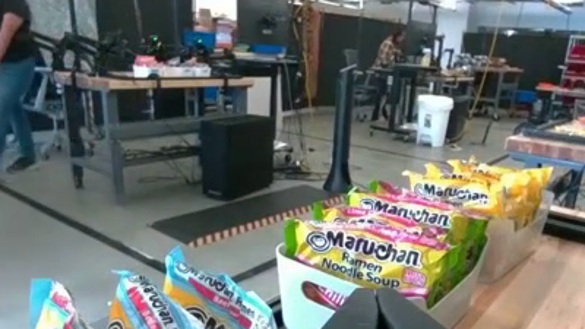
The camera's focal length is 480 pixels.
The distance from the gripper fingertips to the yellow Maruchan noodle packet at pixel (380, 256) is what? Answer in inches. No need to be exact.
Answer: 10 inches
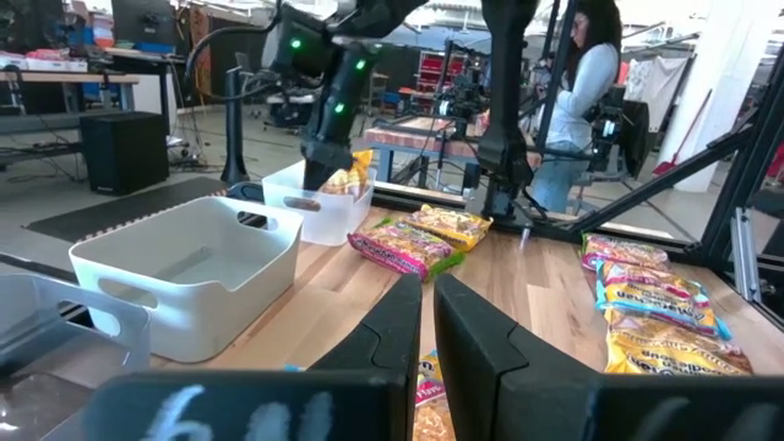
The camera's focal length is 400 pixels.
The distance from the gripper fingertips to the pink-printed packet at pixel (404, 249) is what? Answer in inches. No need to be exact.
Answer: 17 inches
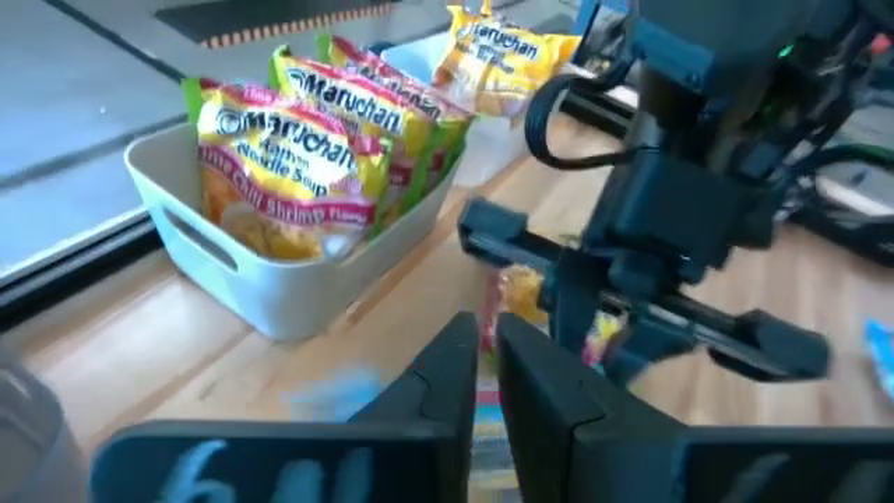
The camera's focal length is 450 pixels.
The distance from the gripper fingertips to the Maruchan packet at pixel (294, 169) is what? Answer in inches. No need to be exact.
Answer: 8 inches
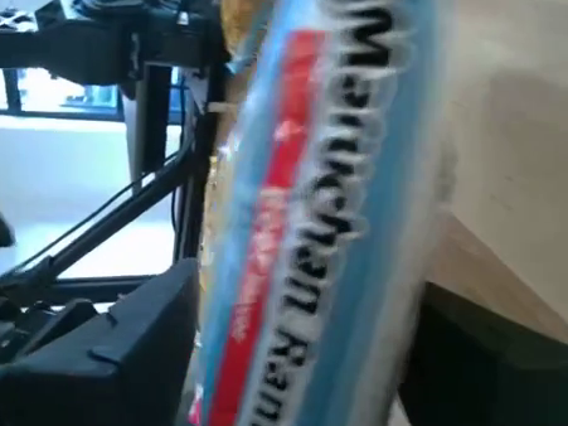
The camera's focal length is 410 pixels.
The distance from the gripper fingertips to the packet at pixel (335, 177) is what? Answer in inches. No need to be exact.
Answer: 2 inches
